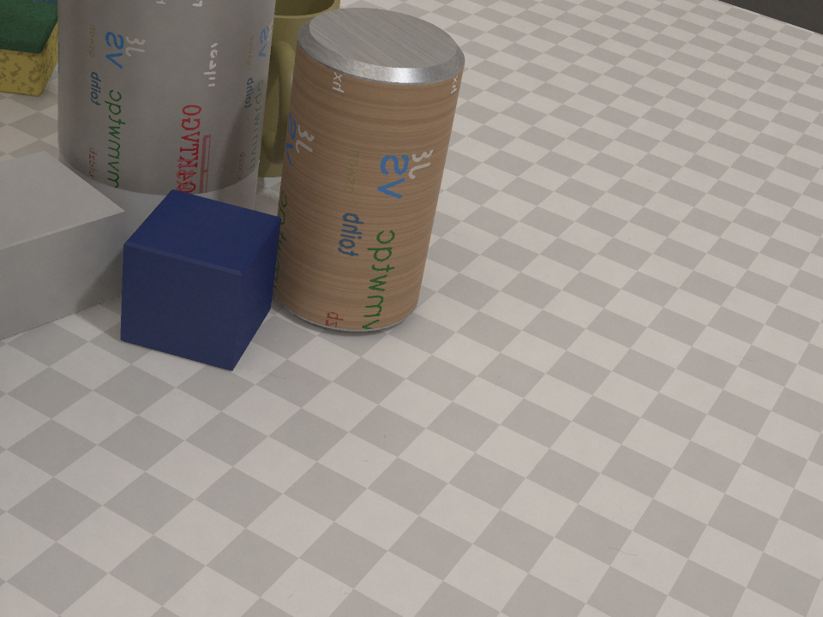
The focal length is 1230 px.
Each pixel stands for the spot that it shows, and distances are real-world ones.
**Question:** Based on this photo, what's the distance between the spot at pixel x=93, y=595 and the spot at pixel x=273, y=158? A rough figure will do.
**Answer:** 10 inches.

**Question:** Let me know the depth of the spot at pixel x=273, y=158. A rough figure will do.
**Answer:** 23 inches.

**Question:** Identify whichever of the spot at pixel x=93, y=595 and the cube at x=199, y=278 lies farther from the camera.
**Answer:** The cube at x=199, y=278.

**Question:** Next, the distance between the can at x=363, y=165 and the cube at x=199, y=278. A rough figure will do.
**Answer:** 3 inches.

**Question:** Checking: how far is the can at x=363, y=165 from my camera right now? A rough figure will do.
**Answer:** 19 inches.

**Question:** How far are the spot at pixel x=428, y=337 and the spot at pixel x=595, y=290 from each other? A rough figure will do.
**Answer:** 4 inches.

**Question:** Quick one: depth of the spot at pixel x=147, y=119? A rough figure will do.
**Answer:** 19 inches.

